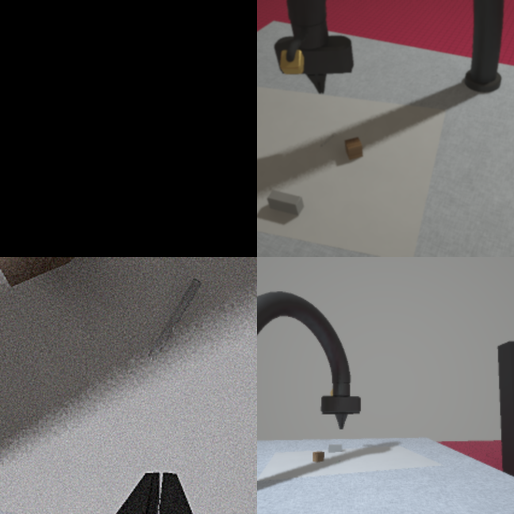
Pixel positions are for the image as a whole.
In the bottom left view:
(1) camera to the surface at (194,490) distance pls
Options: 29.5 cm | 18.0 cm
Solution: 29.5 cm
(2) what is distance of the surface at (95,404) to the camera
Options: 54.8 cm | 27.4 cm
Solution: 27.4 cm
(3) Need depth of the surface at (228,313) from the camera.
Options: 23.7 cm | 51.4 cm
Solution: 23.7 cm
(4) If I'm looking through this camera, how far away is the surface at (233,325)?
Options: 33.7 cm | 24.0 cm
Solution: 24.0 cm
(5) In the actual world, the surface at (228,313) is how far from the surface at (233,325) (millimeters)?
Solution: 7 mm
